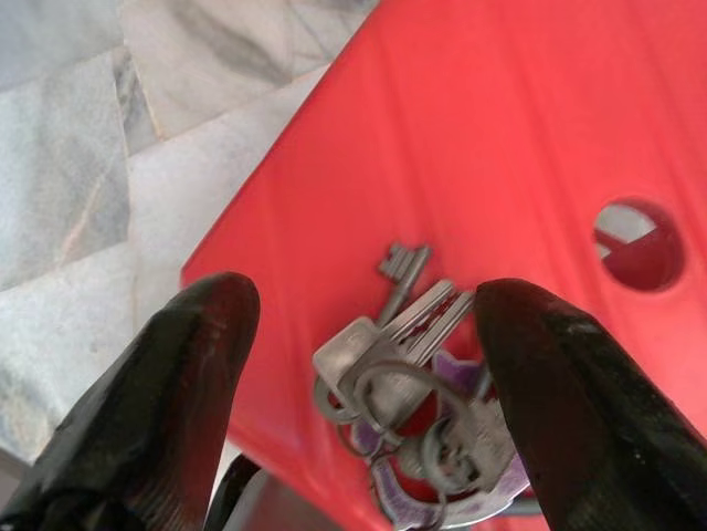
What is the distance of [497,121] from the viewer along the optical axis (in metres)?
0.155

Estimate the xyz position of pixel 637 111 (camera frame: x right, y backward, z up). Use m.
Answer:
(0.099, -0.152, 0.051)

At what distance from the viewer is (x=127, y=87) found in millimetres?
712

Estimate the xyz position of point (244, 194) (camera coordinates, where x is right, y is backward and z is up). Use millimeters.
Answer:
(-37, -158, 23)

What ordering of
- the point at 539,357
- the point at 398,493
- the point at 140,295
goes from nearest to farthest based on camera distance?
the point at 539,357 < the point at 398,493 < the point at 140,295

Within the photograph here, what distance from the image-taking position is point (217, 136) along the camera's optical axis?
26.67 inches

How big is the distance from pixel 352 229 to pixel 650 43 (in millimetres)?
125

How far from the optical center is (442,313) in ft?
0.473

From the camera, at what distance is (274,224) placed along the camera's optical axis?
6.06 inches

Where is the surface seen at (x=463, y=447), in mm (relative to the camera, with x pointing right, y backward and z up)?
(31, -123, -52)

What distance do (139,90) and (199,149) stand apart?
0.499 ft

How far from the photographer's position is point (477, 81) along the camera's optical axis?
0.159 m

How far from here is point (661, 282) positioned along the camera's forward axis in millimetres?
147

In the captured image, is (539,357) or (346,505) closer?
(539,357)

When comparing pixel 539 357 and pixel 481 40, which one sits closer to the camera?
pixel 539 357

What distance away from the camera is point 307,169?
157 mm

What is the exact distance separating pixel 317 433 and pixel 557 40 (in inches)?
6.27

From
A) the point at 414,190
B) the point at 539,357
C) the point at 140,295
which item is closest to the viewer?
the point at 539,357

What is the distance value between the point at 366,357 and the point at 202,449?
7.8 centimetres

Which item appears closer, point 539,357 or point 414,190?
point 539,357

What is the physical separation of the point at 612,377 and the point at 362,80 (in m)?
0.134

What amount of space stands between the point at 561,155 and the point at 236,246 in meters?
0.115

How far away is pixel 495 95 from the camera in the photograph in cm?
15.7
